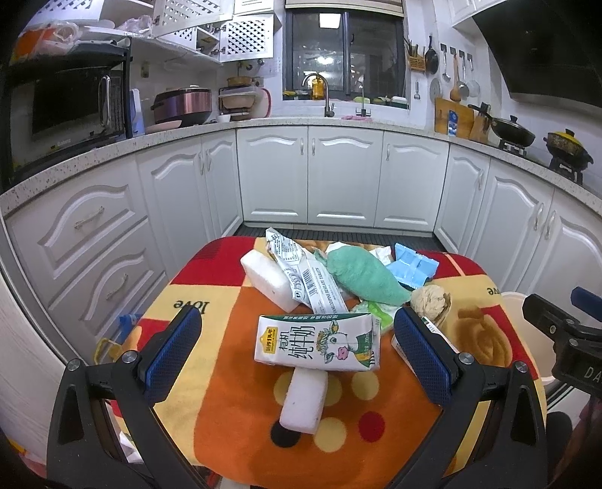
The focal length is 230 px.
the depth at the milk carton near 318,343?
Answer:
The camera is 0.182 m from the milk carton near 318,343.
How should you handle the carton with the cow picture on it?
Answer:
Grip it gently by its sides so you don't crush it or make it leak.
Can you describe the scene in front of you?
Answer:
You are in a kitchen with white cabinets, facing a table covered by a colourful orange, red and yellow cloth. A pile of items, including a carton with a cartoon cow on it, sits between your gripper jaws. Behind the table there is a counter with a sink under a window, and pans on a stove to the right.
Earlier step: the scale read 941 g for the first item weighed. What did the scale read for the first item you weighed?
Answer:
941 g
